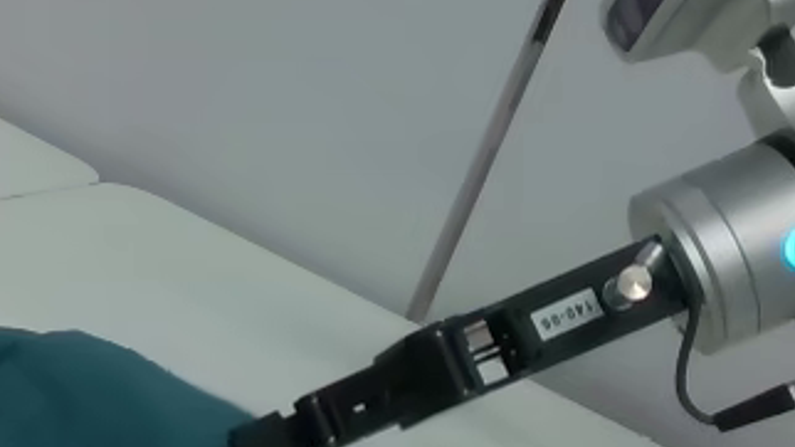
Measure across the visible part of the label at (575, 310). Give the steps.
True size ≈ 1.9 cm
Edge pixels: (537, 327), (596, 302)
Size in the image = √((596 − 537)² + (327 − 302)²) = 64 px
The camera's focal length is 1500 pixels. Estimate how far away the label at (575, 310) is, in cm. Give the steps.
Distance = focal length × true size ÷ size in the image = 1500 × 1.9 ÷ 64 = 44.5 cm
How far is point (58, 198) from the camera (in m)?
0.779
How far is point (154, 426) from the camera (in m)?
0.476
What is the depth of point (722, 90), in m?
0.726
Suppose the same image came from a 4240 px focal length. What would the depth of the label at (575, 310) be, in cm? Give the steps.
Distance = focal length × true size ÷ size in the image = 4240 × 1.9 ÷ 64 = 125.9 cm
